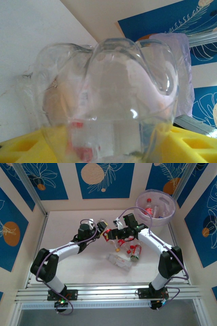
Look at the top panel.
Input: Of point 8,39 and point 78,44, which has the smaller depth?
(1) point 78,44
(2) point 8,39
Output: (2) point 8,39
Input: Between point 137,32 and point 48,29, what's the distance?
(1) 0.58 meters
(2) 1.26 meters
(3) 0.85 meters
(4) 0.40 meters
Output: (4) 0.40 meters
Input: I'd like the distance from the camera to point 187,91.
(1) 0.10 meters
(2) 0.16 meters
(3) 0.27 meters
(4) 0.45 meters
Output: (3) 0.27 meters
